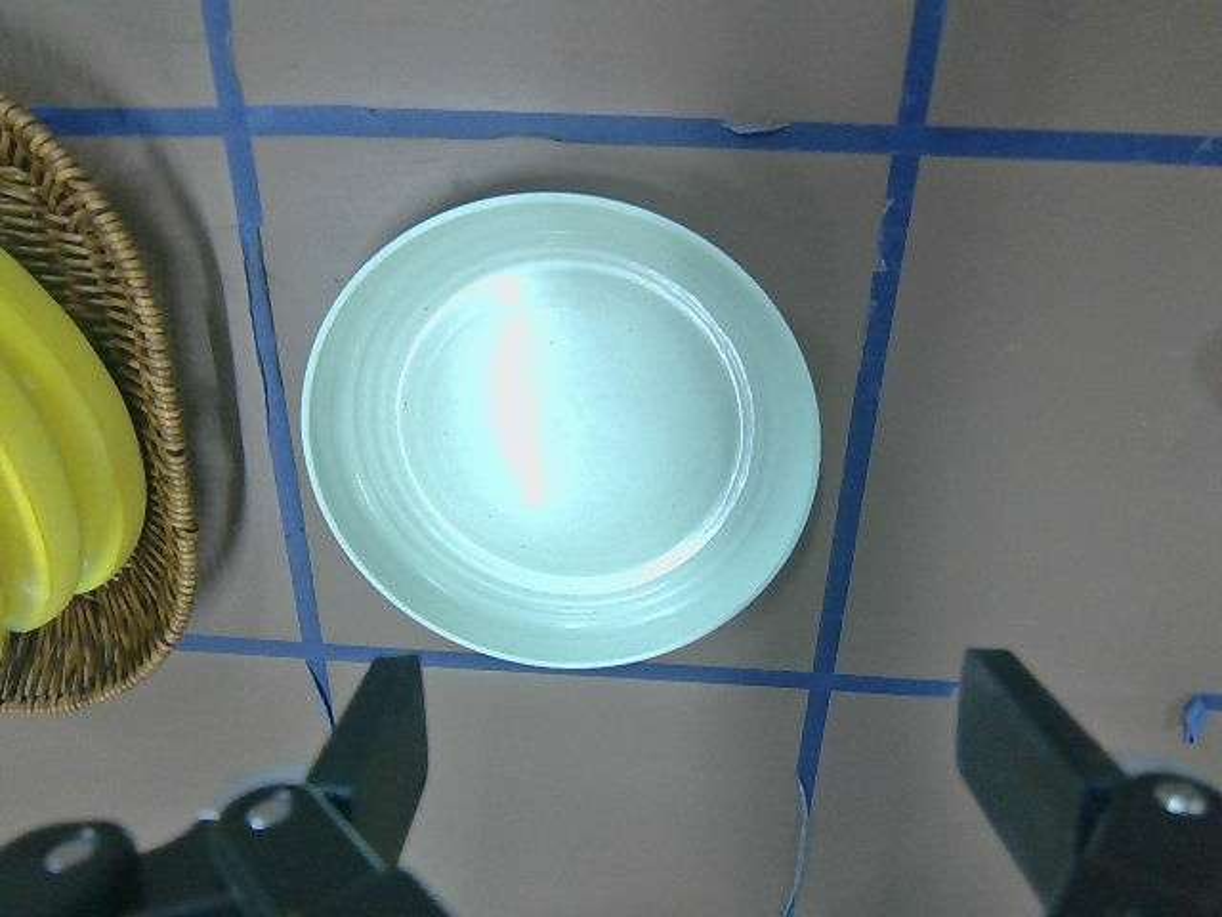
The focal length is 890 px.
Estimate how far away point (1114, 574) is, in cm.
37.5
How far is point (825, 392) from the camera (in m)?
0.348
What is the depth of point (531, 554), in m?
0.379
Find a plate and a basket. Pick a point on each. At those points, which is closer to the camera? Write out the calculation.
Plate: pixel (562, 415), depth ≈ 35.2 cm
Basket: pixel (117, 631), depth ≈ 39.4 cm
Comparison: 35.2 < 39.4
Closer: plate
